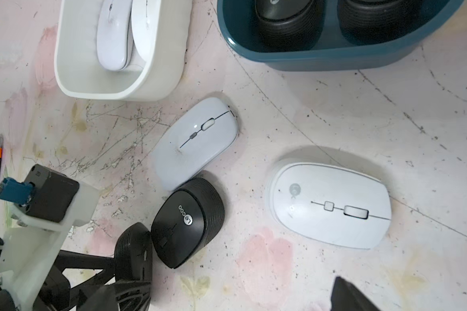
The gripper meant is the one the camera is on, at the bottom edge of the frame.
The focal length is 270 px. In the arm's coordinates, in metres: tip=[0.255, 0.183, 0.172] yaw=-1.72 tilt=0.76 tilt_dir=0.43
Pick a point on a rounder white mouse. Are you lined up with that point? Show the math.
Rounder white mouse: pixel (145, 14)
Going straight down, the gripper lands at: (301, 239)
Gap right in the picture ≈ -0.162 m
Gap up in the picture ≈ 0.218 m
Picture right, in the arm's axes = (cos(yaw), sin(yaw)) = (cos(-1.72), sin(-1.72)) = (-0.149, -0.989)
Picture up, in the arm's axes = (-sin(yaw), cos(yaw)) = (0.989, -0.149)
Move = gap right × picture right + gap up × picture up = -0.162 × (-0.149, -0.989) + 0.218 × (0.989, -0.149) = (0.240, 0.128) m
Target = tip + move = (0.255, 0.183) + (0.240, 0.128) = (0.495, 0.311) m
Length of the move = √(0.240² + 0.128²) = 0.272 m
Lined up (within 0.02 m)? 0.272 ≥ 0.02, so no
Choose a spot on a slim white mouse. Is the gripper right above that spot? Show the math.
Slim white mouse: pixel (203, 132)
Going straight down, the gripper lands at: (301, 239)
Gap right in the picture ≈ -0.092 m
Gap up in the picture ≈ 0.088 m
Picture right, in the arm's axes = (cos(yaw), sin(yaw)) = (cos(-1.72), sin(-1.72)) = (-0.149, -0.989)
Picture up, in the arm's axes = (-sin(yaw), cos(yaw)) = (0.989, -0.149)
Move = gap right × picture right + gap up × picture up = -0.092 × (-0.149, -0.989) + 0.088 × (0.989, -0.149) = (0.101, 0.078) m
Target = tip + move = (0.255, 0.183) + (0.101, 0.078) = (0.356, 0.261) m
Length of the move = √(0.101² + 0.078²) = 0.128 m
Lined up (within 0.02 m)? 0.128 ≥ 0.02, so no
